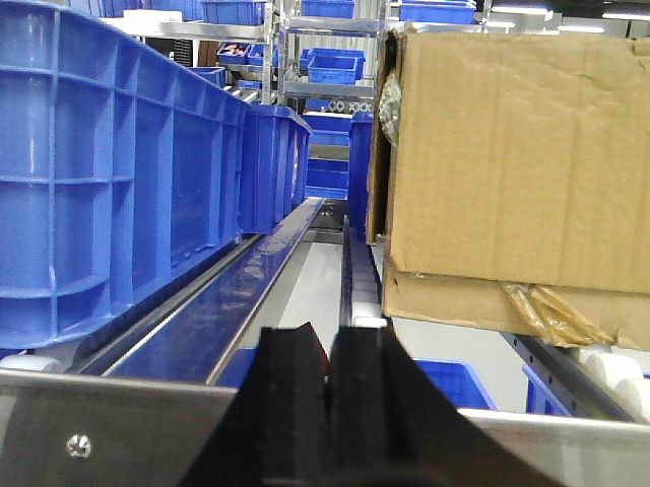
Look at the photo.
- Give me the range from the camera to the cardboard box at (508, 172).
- 31.6 cm or so.
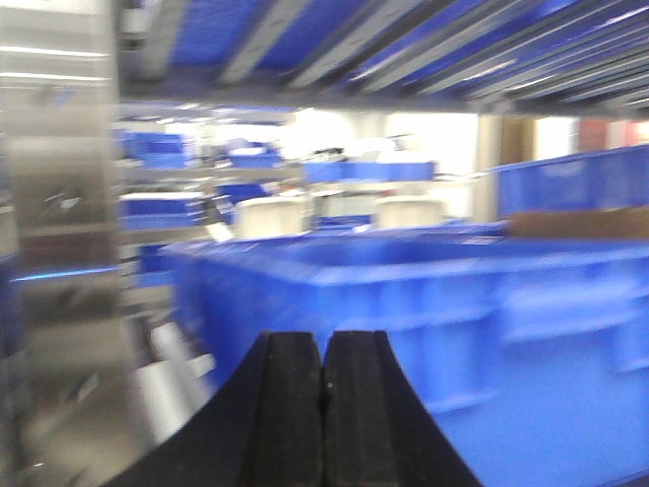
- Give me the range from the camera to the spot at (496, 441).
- 29.6 cm or so.
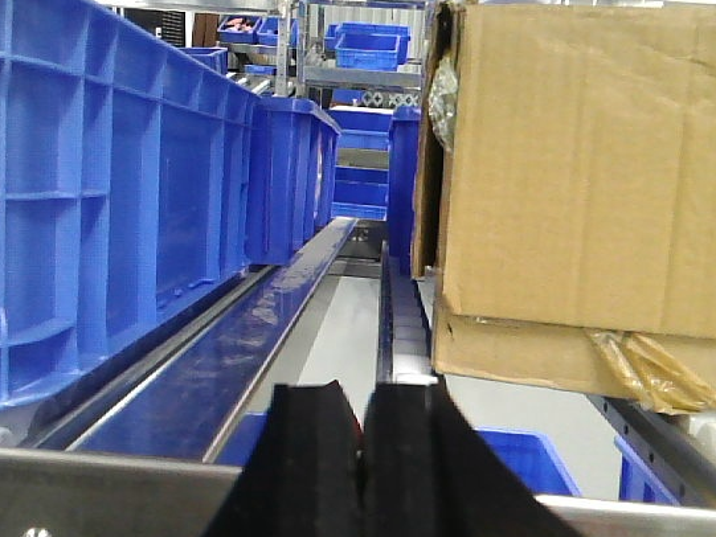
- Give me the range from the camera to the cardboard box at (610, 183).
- 31.5 cm or so.
